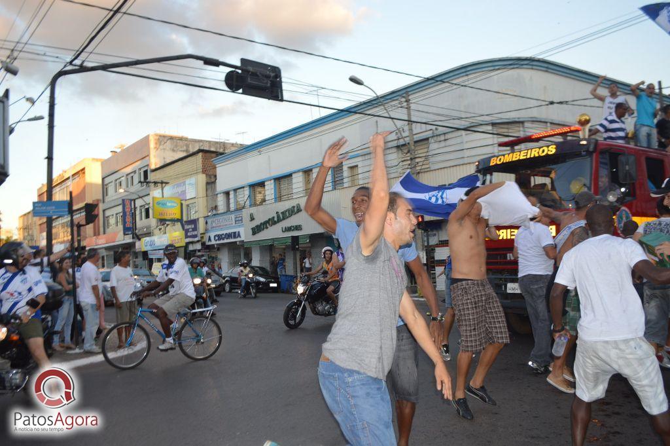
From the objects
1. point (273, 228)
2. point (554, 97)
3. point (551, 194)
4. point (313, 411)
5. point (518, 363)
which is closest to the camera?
point (313, 411)

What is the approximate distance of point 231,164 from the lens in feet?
117

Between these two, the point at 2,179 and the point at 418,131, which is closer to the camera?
the point at 2,179

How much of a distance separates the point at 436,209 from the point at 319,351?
3091 mm

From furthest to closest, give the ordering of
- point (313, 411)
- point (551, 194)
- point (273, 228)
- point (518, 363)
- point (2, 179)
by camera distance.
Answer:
point (273, 228)
point (2, 179)
point (551, 194)
point (518, 363)
point (313, 411)

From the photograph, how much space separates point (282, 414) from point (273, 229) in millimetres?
25013

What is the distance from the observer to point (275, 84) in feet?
37.4

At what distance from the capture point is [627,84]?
85.3 feet

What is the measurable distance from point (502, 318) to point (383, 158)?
3.04m

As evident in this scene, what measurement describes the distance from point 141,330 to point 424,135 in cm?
1673

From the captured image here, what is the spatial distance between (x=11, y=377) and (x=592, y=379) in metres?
5.36

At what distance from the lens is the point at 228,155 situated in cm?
3588

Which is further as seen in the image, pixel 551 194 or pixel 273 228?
pixel 273 228

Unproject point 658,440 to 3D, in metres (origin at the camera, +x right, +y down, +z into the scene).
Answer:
(2.53, 1.70, 4.07)

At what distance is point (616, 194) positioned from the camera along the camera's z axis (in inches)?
290

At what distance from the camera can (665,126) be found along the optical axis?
33.0 feet

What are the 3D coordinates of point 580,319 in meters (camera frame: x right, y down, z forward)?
(1.71, 0.67, 3.62)

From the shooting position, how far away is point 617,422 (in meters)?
4.52

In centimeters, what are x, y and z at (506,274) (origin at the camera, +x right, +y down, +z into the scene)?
(256, 77, 779)

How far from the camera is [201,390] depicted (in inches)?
253

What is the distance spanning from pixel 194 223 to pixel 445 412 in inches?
1362

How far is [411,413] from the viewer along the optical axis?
384 cm

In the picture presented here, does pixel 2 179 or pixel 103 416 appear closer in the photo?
pixel 103 416
